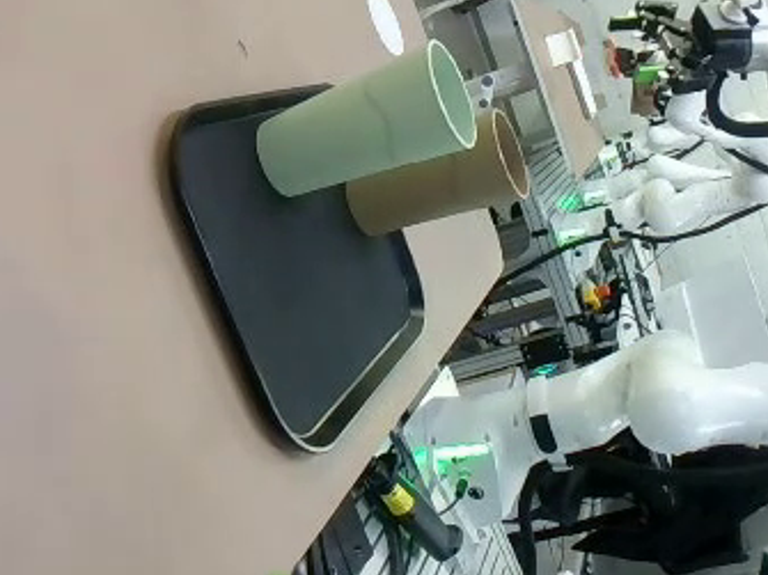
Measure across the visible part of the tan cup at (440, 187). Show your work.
Actual span ≈ 16.8 cm
Endpoints: (360, 228), (520, 148)
Span in the image = √((520 - 360)² + (228 - 148)²) = 179 px
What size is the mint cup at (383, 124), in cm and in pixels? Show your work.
Actual span ≈ 17.1 cm
Endpoints: (269, 178), (465, 87)
Span in the image = √((465 - 269)² + (178 - 87)²) = 216 px
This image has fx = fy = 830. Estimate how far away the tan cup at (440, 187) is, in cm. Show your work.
Distance from the camera = focal length × actual span / span in the image = 830 × 16.8 / 179 = 77.9 cm
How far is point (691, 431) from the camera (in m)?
1.02
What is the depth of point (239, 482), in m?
0.50
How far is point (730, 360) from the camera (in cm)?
260.5
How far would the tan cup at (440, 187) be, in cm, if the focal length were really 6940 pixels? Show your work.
Distance from the camera = focal length × actual span / span in the image = 6940 × 16.8 / 179 = 651.4 cm
